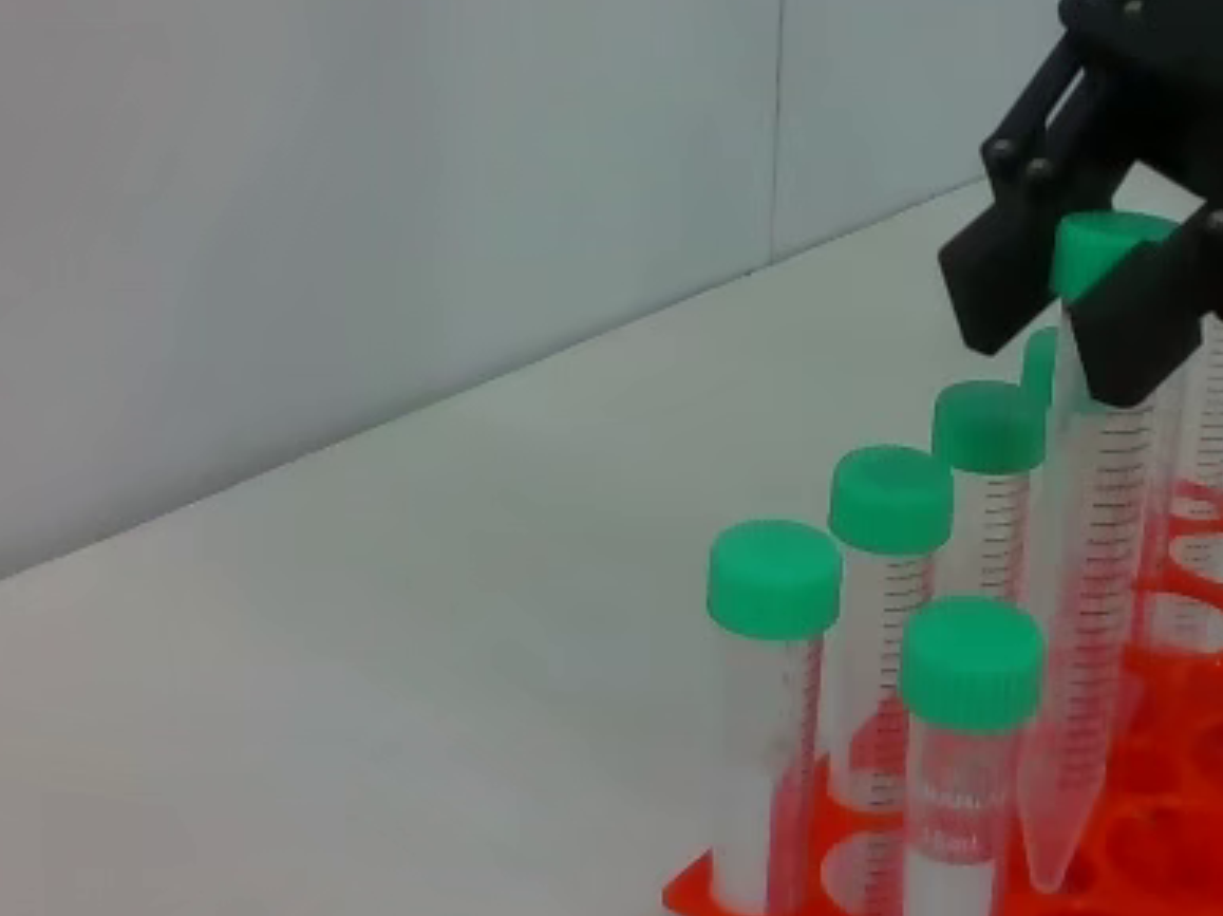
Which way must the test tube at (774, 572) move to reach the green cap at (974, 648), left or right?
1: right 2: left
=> 1: right
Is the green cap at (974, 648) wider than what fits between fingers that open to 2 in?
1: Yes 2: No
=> 2: No
